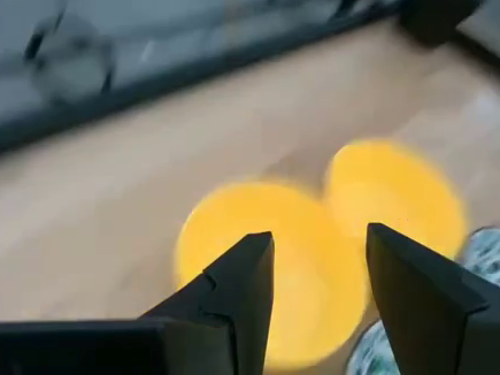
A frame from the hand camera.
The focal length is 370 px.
Operator: From the tips of the fingers, how far forward along the approach axis is the smooth yellow bowl located at (387, 189)? A rough figure will do.
Robot: 9 inches
Operator: How far must the arm move sideways so the gripper is aligned with the smooth yellow bowl located at (387, 189)? A rough figure will do.
Robot: right: 3 inches
